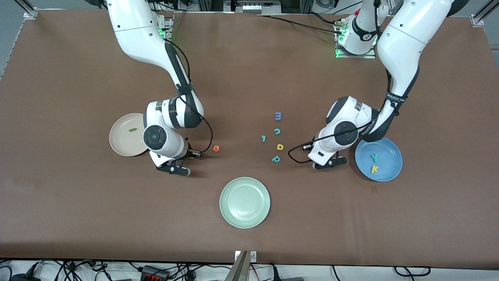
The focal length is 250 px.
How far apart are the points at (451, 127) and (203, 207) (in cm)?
114.3
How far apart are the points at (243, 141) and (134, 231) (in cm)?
56.3
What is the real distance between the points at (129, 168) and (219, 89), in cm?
52.8
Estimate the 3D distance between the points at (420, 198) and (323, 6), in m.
1.842
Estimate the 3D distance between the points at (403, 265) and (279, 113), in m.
0.766
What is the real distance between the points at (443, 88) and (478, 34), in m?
0.408
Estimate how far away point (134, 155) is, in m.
1.090
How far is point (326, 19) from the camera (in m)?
1.291
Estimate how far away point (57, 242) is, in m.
0.979
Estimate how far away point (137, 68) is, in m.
1.237
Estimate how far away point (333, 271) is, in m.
0.951
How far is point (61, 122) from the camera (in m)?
1.147
